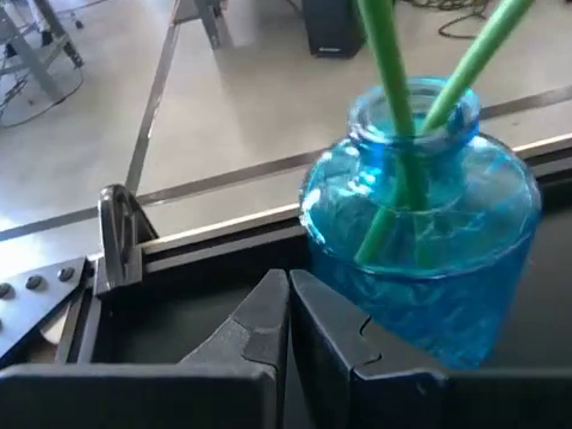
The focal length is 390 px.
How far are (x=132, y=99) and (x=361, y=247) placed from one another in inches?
97.50

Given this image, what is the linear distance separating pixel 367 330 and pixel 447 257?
46 millimetres

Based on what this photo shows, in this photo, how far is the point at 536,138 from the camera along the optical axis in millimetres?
1416

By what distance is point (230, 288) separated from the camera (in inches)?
7.96

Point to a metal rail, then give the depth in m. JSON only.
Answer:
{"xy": [212, 230], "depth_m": 0.215}

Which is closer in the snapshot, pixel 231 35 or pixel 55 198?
pixel 55 198

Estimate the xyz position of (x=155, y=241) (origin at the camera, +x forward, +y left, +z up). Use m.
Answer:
(0.224, 0.078, -0.016)

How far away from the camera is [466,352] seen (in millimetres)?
137

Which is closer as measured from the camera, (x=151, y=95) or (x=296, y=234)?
(x=296, y=234)

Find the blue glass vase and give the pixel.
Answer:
(420, 232)

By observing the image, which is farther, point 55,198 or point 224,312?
point 55,198

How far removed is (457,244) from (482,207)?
1.3 centimetres

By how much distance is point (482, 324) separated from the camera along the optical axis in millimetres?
129

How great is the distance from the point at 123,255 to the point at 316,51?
207.4cm

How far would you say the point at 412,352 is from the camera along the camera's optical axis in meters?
0.063

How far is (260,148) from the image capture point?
66.80 inches

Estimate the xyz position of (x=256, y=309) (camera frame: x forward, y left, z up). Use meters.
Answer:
(0.078, 0.006, -0.019)

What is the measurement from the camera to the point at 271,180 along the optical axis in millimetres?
1526

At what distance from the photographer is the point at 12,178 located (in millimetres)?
1964
